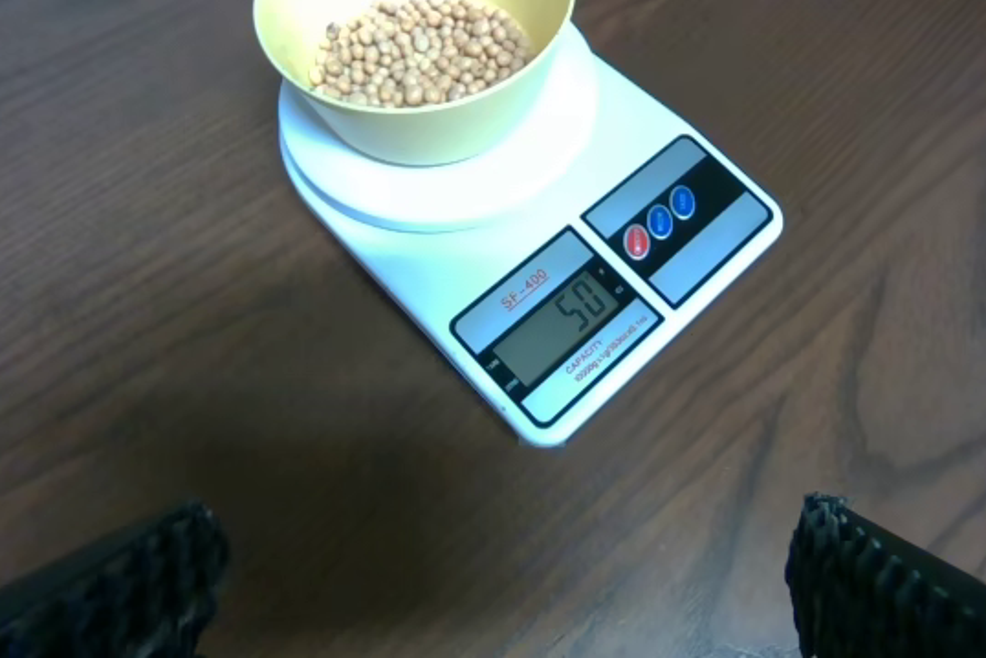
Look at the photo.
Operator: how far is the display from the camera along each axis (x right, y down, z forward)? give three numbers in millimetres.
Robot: (28, -10, 236)
